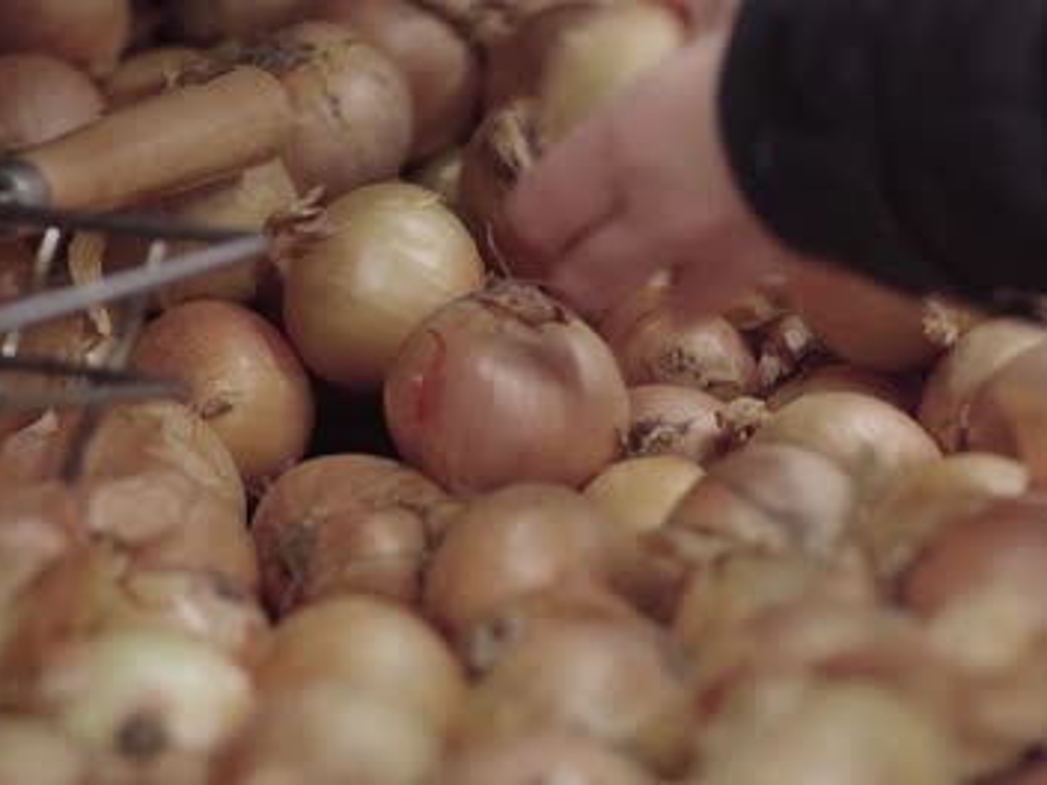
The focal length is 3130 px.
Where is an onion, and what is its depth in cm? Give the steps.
Pixel: (507, 393)
Opposite edges: (388, 388), (626, 399)
Apparent size = √((626 - 388)² + (399 - 388)²) = 238 px
Actual size ≈ 7.0 cm
Depth = focal length · actual size / apparent size = 3130 · 7.0 / 238 = 92.1 cm
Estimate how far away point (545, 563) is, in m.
0.76
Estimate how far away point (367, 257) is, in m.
1.01
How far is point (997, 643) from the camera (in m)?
0.68
